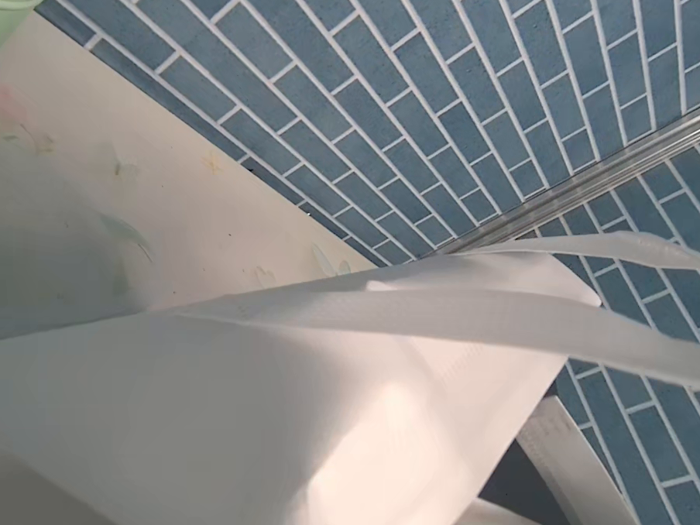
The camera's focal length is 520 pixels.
How far from the camera would you say the surface at (163, 70) is in metres?
0.529
Determine whether the surface at (561, 109) is positioned at a distance of less than 1m from the camera. Answer yes or no.
yes
What's the z-distance of the surface at (275, 218) from the camera in metres?
0.653
Estimate the real-world distance between the surface at (173, 73) and the surface at (267, 236). In metres, please.
0.196
